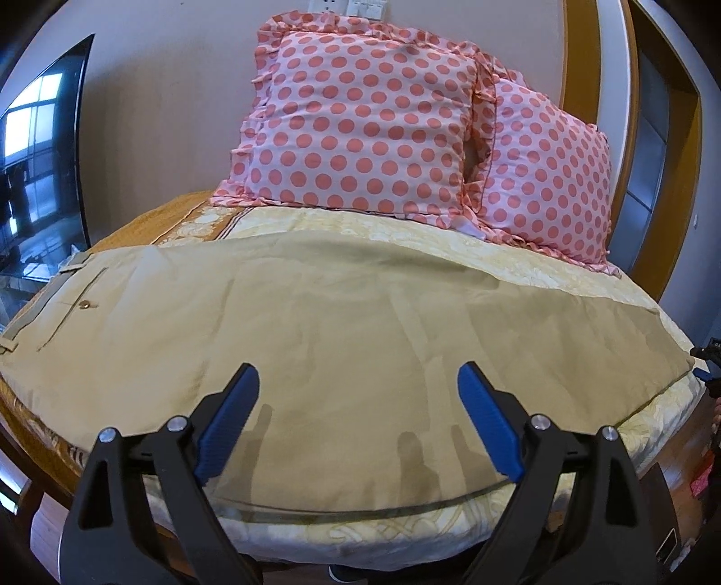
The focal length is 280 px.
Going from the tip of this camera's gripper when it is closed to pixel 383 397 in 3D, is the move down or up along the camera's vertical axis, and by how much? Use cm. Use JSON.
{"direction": "down", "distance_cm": 2.7}

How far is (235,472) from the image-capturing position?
0.318 ft

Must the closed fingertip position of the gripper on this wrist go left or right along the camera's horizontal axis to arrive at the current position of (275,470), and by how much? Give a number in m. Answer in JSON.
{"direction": "left", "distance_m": 0.039}

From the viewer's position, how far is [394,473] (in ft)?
0.375

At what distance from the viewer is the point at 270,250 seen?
0.268 meters

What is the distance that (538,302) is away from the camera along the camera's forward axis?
287 millimetres

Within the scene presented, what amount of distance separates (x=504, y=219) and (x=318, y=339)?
47.4 cm

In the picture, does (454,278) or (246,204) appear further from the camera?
(246,204)

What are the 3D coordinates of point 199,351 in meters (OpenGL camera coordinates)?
(-0.100, -0.035, -0.148)

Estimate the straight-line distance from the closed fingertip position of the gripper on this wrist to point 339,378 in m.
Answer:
0.042

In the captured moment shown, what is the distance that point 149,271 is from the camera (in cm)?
20.6

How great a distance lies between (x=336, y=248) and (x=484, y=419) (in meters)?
0.230

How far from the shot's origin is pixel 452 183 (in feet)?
1.571

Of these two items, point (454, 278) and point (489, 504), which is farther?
point (454, 278)

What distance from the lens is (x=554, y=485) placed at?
4.2 cm

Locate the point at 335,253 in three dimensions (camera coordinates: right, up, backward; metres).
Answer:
(-0.025, 0.042, -0.279)

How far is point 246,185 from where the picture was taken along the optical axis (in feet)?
1.569

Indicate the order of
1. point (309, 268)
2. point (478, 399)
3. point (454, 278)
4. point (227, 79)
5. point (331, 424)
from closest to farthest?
point (478, 399)
point (331, 424)
point (309, 268)
point (454, 278)
point (227, 79)

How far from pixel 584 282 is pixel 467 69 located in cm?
49.6

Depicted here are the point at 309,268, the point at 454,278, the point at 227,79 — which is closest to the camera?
the point at 309,268

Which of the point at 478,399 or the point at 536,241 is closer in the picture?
the point at 478,399

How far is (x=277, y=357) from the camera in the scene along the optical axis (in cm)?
17.0

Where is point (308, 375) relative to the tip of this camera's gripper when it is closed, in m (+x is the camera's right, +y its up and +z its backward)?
(-0.032, -0.016, -0.033)

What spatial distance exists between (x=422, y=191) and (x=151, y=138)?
693 millimetres

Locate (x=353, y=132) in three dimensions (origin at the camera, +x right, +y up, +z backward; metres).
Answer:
(-0.012, 0.286, -0.428)

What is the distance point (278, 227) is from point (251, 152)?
0.218 metres

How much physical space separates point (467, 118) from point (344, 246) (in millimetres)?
421
